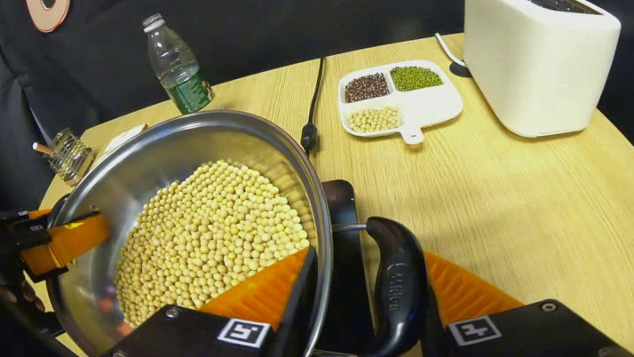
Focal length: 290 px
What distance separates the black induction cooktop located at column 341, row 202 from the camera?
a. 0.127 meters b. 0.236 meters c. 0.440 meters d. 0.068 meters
b
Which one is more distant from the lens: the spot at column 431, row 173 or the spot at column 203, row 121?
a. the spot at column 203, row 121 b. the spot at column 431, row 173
b
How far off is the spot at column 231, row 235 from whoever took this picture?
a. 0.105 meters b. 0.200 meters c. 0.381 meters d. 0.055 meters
b
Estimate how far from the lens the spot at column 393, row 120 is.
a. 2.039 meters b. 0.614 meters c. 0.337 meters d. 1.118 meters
c
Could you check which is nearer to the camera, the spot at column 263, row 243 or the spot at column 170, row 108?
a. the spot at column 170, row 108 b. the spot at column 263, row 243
b
